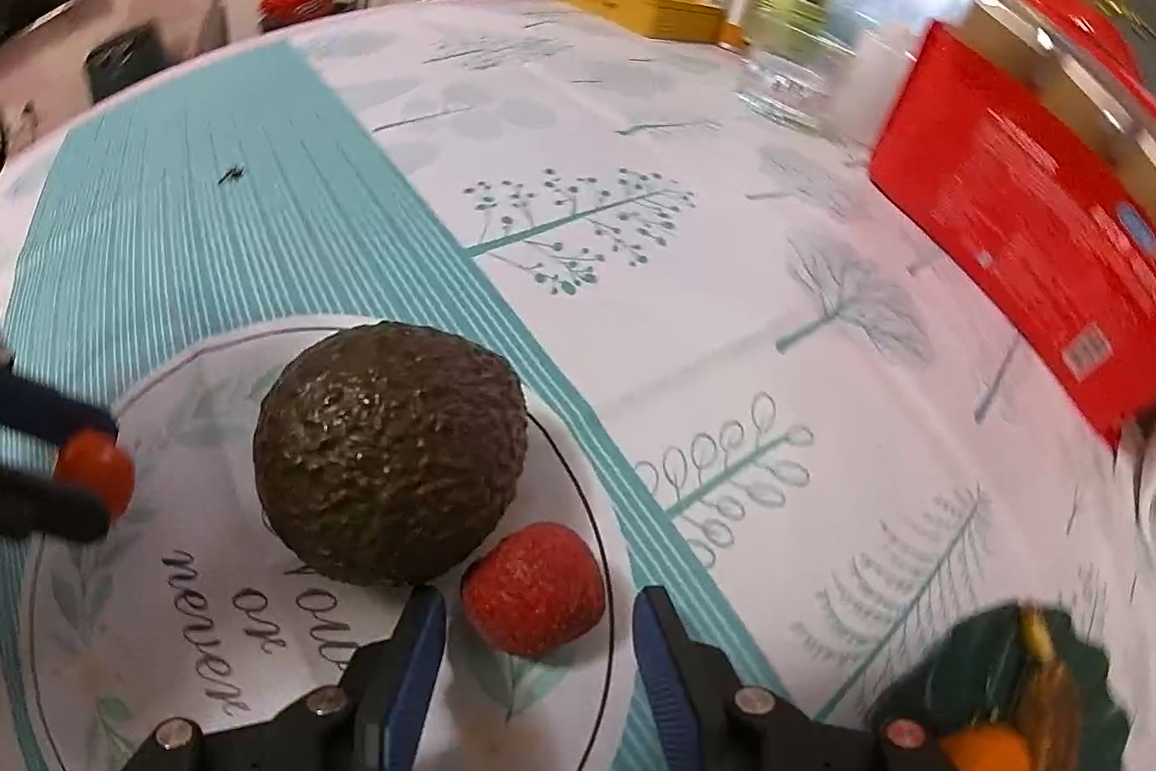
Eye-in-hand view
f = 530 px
Thinking about their actual sizes, which is smaller, the strawberry at (x=535, y=589) or the avocado? -> The strawberry.
In the image, should the avocado move up or down to reach the strawberry at (x=535, y=589)? -> Down.
To place the avocado at the horizontal centre of the image, should we move it left or right? -> Right.
